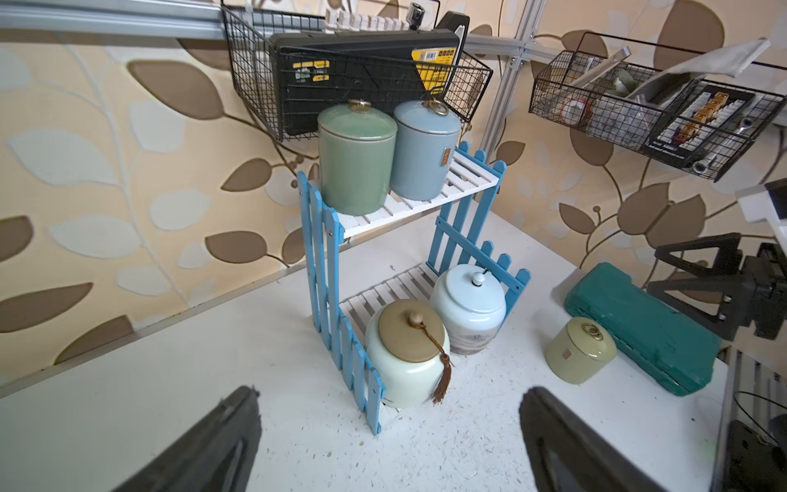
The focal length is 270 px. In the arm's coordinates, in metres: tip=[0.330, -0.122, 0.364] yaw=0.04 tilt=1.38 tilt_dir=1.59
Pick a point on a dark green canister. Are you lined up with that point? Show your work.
Dark green canister: pixel (356, 128)
Where the gripper would land if lowered vertically: below the image
Gap right in the image ≈ -0.035 m
Gap up in the image ≈ 0.218 m
Image right, in the arm's axes = (cos(yaw), sin(yaw)) = (cos(0.04), sin(0.04)) = (0.999, 0.040)
Image up, in the arm's axes = (-sin(yaw), cos(yaw)) = (-0.040, 0.999)
Move = gap right · image right + gap up · image up = -0.035 · (0.999, 0.040) + 0.218 · (-0.040, 0.999) = (-0.044, 0.216) m
Goal = tip + move = (0.330, -0.122) + (-0.044, 0.216) = (0.286, 0.094) m
Distance to move = √((-0.044)² + 0.216²) = 0.220 m
Lined up (within 0.02 m)? 0.220 ≥ 0.02, so no
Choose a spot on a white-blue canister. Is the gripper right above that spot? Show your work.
White-blue canister: pixel (427, 132)
Where the gripper would land if lowered vertically: below the image
Gap right in the image ≈ 0.036 m
Gap up in the image ≈ 0.254 m
Image right, in the arm's axes = (cos(yaw), sin(yaw)) = (cos(0.04), sin(0.04)) = (0.999, 0.040)
Image up, in the arm's axes = (-sin(yaw), cos(yaw)) = (-0.040, 0.999)
Move = gap right · image right + gap up · image up = 0.036 · (0.999, 0.040) + 0.254 · (-0.040, 0.999) = (0.026, 0.255) m
Goal = tip + move = (0.330, -0.122) + (0.026, 0.255) = (0.356, 0.133) m
Distance to move = √(0.026² + 0.255²) = 0.256 m
Lined up (within 0.02 m)? 0.256 ≥ 0.02, so no
